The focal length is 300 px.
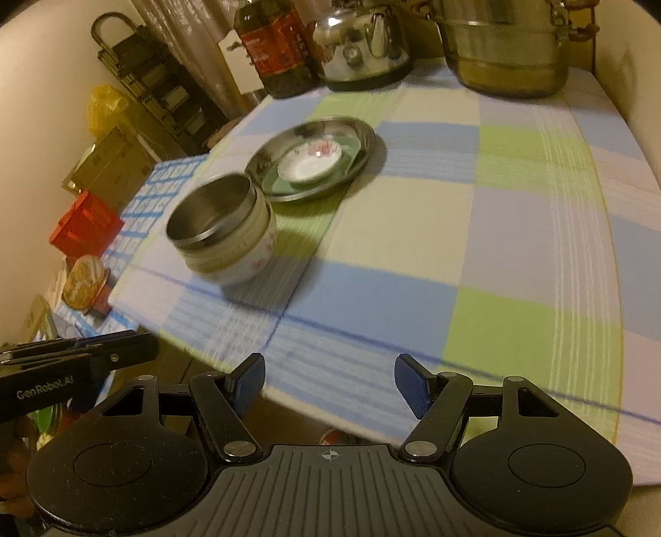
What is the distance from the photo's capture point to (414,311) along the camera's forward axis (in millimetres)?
278

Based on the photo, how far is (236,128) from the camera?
0.671 metres

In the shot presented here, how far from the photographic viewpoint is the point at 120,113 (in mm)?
1411

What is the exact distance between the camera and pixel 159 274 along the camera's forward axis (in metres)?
0.454

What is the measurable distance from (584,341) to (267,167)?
491mm

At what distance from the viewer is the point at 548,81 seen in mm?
339

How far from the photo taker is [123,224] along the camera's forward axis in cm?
132.2

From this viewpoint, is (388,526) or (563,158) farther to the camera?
(563,158)

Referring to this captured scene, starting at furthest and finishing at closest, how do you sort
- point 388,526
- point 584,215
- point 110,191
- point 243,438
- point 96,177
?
point 110,191 > point 96,177 > point 584,215 > point 243,438 > point 388,526

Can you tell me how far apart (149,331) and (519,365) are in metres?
0.459

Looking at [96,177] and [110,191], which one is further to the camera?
[110,191]

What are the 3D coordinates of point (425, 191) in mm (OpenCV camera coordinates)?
(118, -116, 353)

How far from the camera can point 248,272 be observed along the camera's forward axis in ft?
1.086

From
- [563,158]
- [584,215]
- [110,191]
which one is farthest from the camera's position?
[110,191]

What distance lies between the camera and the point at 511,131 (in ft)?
1.191

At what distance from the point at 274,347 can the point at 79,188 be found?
1.613 m

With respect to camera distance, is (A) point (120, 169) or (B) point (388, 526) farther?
(A) point (120, 169)

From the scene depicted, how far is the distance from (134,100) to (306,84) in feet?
5.750

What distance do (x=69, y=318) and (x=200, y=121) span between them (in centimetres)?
186.8

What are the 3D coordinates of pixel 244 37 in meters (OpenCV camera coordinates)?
(-0.199, -0.586, 0.533)

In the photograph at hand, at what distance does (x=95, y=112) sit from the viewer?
4.309 feet

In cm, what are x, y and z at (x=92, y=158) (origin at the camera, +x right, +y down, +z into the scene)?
(-125.0, -68.0, 117.3)

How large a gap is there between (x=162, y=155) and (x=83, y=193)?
2.711ft
